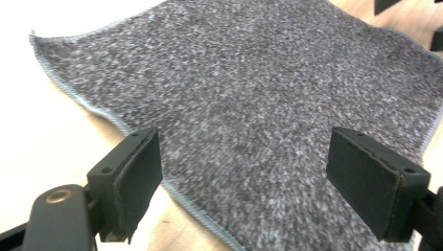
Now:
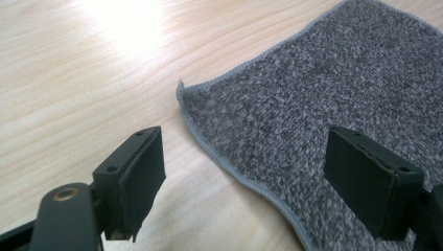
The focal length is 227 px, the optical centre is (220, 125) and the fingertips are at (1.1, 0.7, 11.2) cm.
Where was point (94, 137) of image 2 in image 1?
out of view
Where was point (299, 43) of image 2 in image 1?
[177, 1]
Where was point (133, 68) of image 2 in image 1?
out of view
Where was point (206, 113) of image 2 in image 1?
[69, 60]
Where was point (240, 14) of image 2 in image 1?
out of view
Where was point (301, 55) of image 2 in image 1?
[176, 10]
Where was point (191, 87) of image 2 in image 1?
[53, 37]
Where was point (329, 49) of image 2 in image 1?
[209, 6]
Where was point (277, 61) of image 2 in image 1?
[151, 15]
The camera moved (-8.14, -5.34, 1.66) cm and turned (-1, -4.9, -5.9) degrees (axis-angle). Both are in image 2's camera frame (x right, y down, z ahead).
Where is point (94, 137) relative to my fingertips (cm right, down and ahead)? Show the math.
Match in image 1: out of view, so can't triangulate
Estimated depth: about 14.3 cm
Right of the camera = (x - centre x) * depth / focal length = (94 - 220) * 14.3 / 227 = -7.9 cm
Down from the camera = (y - centre y) * depth / focal length = (137 - 125) * 14.3 / 227 = 0.8 cm
From the fingertips = (right, down, depth) - fingertips = (-7.9, 0.8, 14.3) - (1.1, 0.7, 11.2) = (-9.0, 0.1, 3.1) cm
Would the fingertips close on that exact spot? no
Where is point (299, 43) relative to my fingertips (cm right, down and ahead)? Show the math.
Match in image 1: (177, 1)
Lens distortion: small
With the camera's turn undone = (177, 1) rotated by (1, 4.9, 5.9) degrees = (210, -6)
Disparity in x = 210 - 299 = -89 px
Pixels from centre = 210 - 220 = -10 px
Depth = (focal length * move right - pixels from centre * move ahead) / disparity = (227 * (-8.14) - (-10) * 1.66) / (-89) = (-1847.78 - (-16.6)) / (-89) = -1831.18 / (-89) = 20.6 cm
Right of the camera = (x - centre x) * depth / focal length = (299 - 220) * 20.6 / 227 = 7.2 cm
Down from the camera = (y - centre y) * depth / focal length = (43 - 125) * 20.6 / 227 = -7.4 cm
From the fingertips = (right, down, depth) - fingertips = (7.2, -7.4, 20.6) - (1.1, 0.7, 11.2) = (6.1, -8.1, 9.4) cm
Would the fingertips close on that exact spot? no
